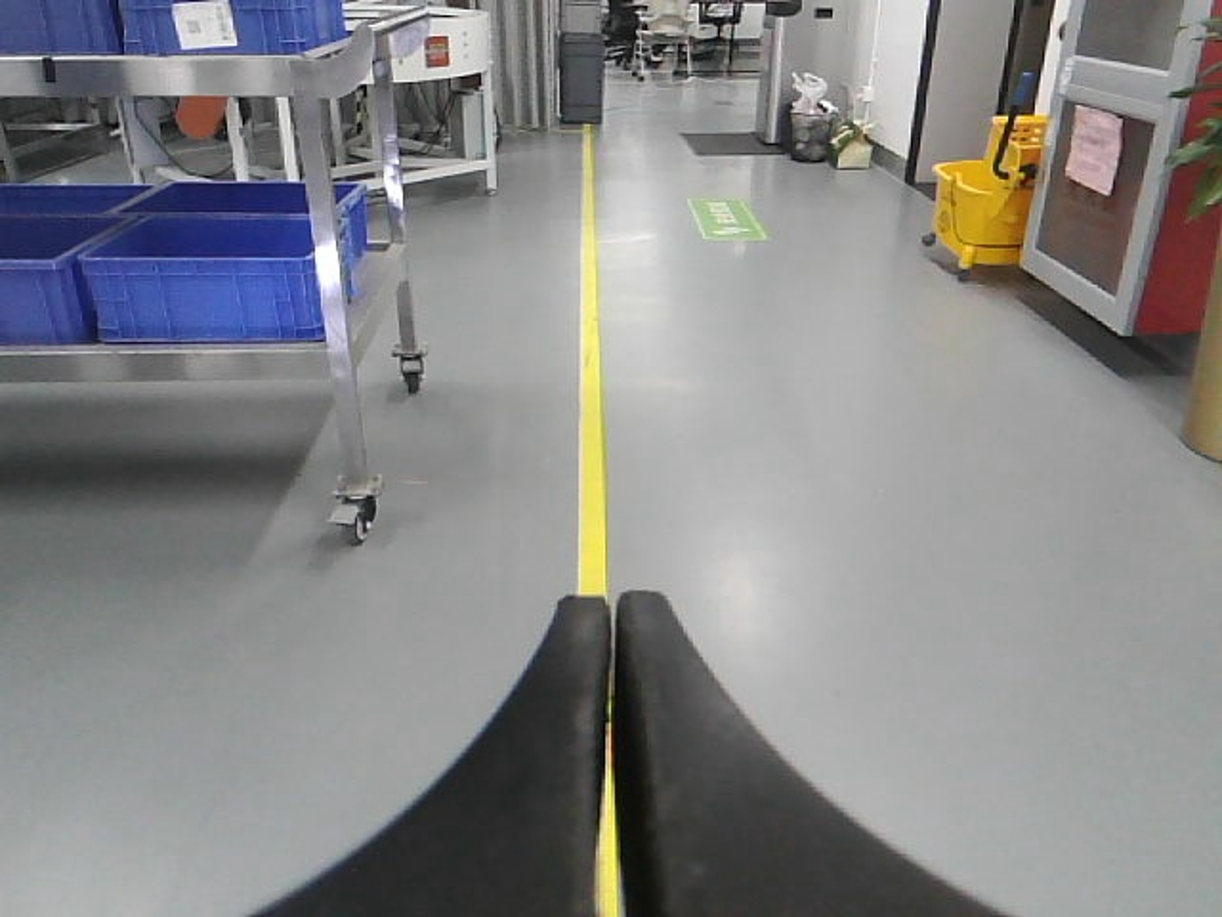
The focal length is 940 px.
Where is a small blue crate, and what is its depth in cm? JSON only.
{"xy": [176, 277], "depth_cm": 174.3}
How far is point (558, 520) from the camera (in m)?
1.96
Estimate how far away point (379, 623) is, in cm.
164.8
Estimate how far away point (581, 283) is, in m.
3.40
